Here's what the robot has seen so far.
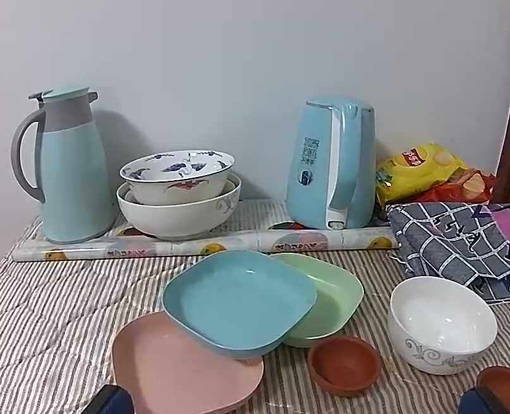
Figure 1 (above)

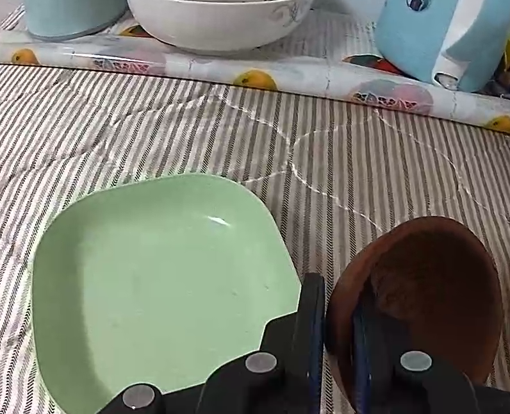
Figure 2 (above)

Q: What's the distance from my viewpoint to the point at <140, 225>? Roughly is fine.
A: 238 mm
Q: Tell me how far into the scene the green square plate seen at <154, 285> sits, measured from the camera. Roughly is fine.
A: 223 mm
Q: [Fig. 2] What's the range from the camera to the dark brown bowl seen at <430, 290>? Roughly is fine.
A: 124 mm
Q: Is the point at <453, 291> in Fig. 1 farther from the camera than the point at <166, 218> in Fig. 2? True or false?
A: true
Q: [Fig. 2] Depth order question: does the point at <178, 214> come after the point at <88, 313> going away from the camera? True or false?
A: true
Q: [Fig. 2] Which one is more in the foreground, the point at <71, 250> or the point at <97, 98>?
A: the point at <71, 250>
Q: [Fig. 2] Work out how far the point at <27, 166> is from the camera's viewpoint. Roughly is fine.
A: 281 mm
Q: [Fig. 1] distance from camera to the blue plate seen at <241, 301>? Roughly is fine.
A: 408 mm
